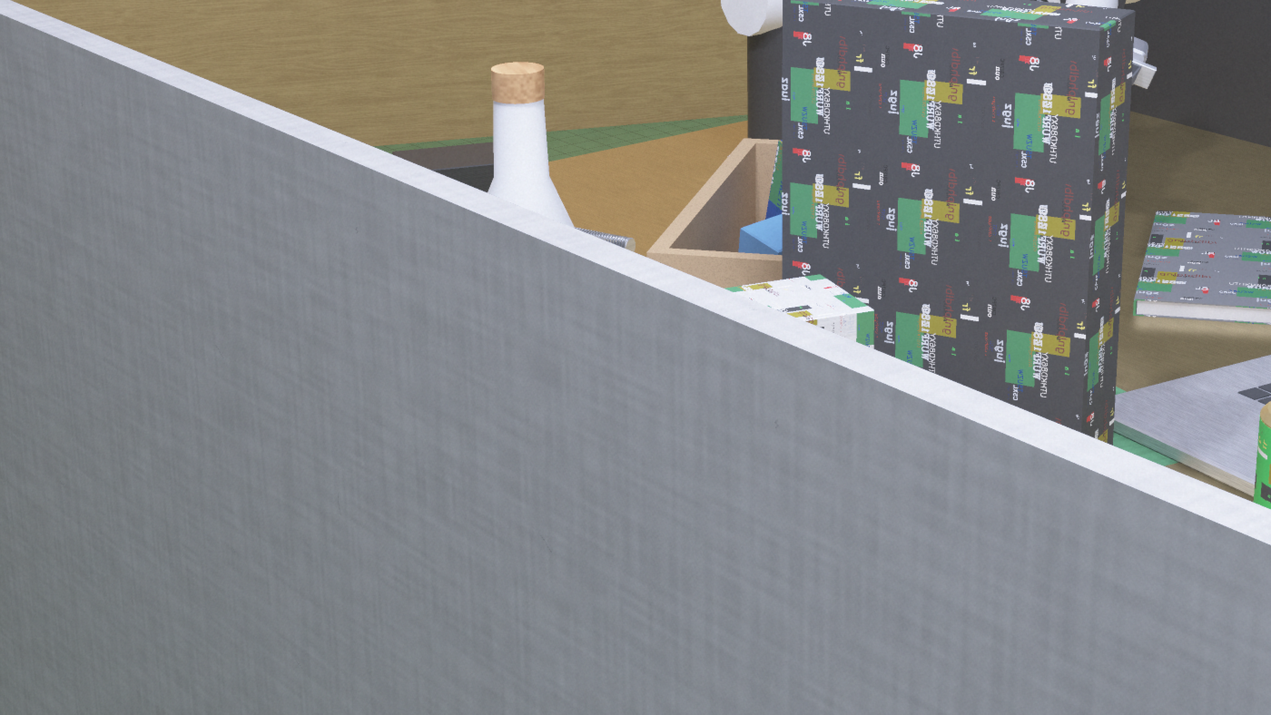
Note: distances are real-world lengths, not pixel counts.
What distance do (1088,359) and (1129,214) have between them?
0.702 meters

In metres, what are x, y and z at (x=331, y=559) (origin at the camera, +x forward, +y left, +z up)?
(1.246, 0.155, -0.103)

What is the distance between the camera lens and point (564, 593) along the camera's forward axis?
106.1 centimetres

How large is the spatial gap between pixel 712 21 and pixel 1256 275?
3376 millimetres

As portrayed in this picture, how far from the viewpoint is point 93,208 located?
140.3cm

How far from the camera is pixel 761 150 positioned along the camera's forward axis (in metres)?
1.905

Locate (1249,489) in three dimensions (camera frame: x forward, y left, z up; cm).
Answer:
(153.8, -38.7, -8.3)

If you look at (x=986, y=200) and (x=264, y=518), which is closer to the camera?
(x=264, y=518)

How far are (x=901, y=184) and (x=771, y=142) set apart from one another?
1.478ft

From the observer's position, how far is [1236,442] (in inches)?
62.76

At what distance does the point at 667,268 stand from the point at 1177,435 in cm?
72.7

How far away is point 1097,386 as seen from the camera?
1.465m

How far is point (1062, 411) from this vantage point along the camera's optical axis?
4.774 feet

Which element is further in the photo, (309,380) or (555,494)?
(309,380)

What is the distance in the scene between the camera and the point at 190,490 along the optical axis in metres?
1.378

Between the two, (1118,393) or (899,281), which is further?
(1118,393)

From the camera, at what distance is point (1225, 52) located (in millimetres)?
2328

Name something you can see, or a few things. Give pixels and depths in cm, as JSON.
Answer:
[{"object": "box", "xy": [967, 186], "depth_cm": 144.1}]
